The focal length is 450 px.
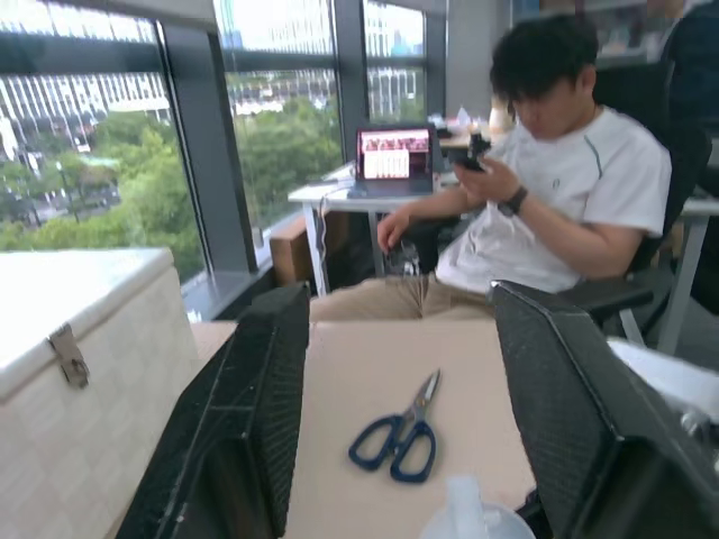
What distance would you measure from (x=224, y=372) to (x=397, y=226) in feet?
3.235

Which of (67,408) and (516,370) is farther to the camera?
(67,408)

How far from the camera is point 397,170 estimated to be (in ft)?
4.177

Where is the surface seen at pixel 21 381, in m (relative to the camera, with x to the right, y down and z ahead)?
(-0.218, 0.070, 0.288)

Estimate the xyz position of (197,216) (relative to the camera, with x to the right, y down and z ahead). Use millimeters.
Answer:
(-491, -177, 1366)

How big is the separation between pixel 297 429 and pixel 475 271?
0.953 m

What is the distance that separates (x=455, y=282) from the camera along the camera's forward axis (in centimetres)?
100.6

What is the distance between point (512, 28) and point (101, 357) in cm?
91.1

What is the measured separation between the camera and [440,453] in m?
0.425

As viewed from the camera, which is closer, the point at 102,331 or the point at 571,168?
the point at 102,331

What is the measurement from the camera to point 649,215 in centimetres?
85.8

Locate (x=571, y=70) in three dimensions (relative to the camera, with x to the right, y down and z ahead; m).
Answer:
(0.410, -0.392, 0.844)

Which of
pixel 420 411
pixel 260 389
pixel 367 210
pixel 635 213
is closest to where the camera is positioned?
pixel 260 389

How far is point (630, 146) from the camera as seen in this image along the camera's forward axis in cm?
87.6

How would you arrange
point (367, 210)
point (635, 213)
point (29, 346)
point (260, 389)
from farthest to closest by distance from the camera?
point (367, 210) > point (635, 213) > point (29, 346) > point (260, 389)

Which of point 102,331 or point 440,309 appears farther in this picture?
point 440,309

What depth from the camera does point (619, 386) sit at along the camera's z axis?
0.061 metres

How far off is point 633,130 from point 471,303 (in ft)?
1.572

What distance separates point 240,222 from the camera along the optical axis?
1341 millimetres

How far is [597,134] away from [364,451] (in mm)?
815

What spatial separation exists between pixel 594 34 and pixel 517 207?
1.199 ft

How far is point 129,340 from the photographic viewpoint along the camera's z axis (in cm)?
39.3

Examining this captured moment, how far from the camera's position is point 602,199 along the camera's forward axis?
0.879 meters
